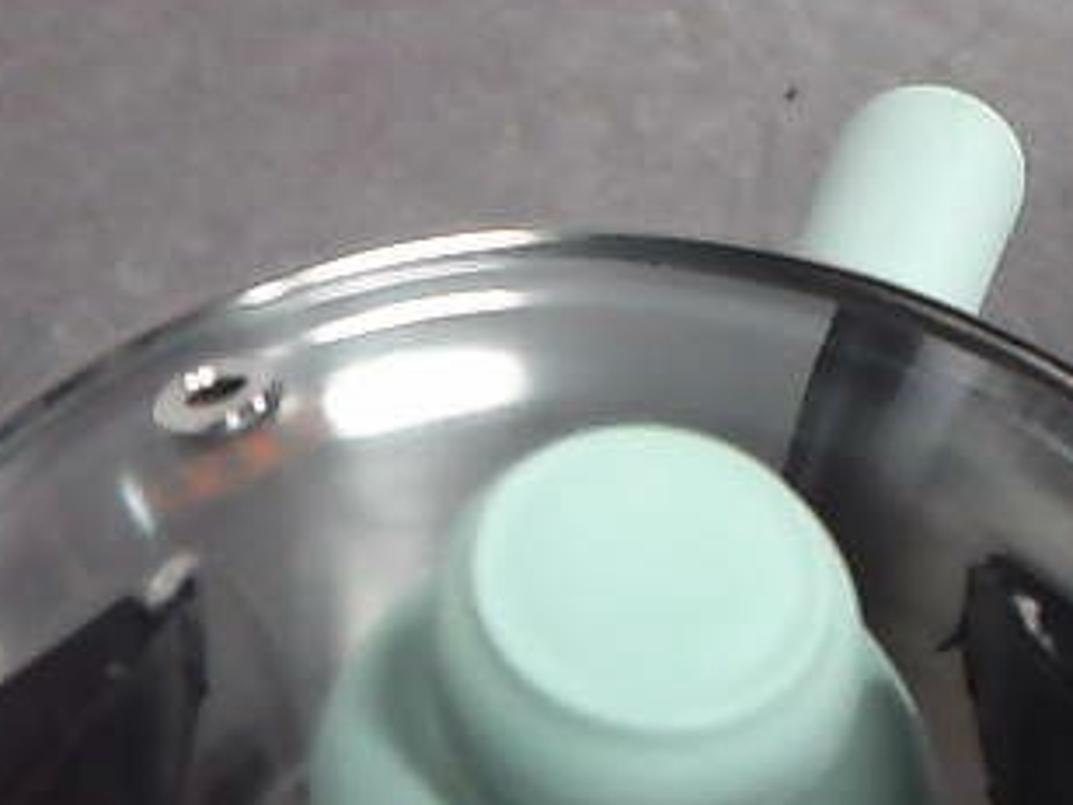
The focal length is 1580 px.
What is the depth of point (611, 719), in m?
0.11
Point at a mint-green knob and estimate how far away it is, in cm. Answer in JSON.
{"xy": [625, 799], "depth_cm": 10.6}
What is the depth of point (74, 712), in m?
0.10
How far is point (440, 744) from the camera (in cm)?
11.7
